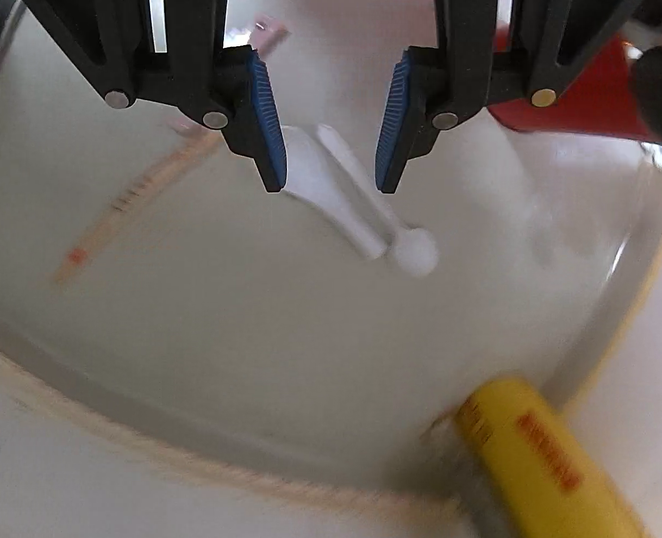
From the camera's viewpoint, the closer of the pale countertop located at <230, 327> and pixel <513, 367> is the pale countertop located at <230, 327>.
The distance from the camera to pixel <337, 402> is twenty-seven centimetres.
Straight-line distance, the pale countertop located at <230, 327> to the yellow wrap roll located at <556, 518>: twenty-nine centimetres.
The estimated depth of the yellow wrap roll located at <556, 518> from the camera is fifteen centimetres.
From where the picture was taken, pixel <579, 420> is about twenty-five centimetres away.
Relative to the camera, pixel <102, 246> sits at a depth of twenty centimetres.
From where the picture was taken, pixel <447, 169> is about twenty-one centimetres away.
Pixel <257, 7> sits sixteen centimetres from the camera.
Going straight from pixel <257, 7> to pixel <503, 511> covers forty-two centimetres.
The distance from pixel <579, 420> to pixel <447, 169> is thirty centimetres.
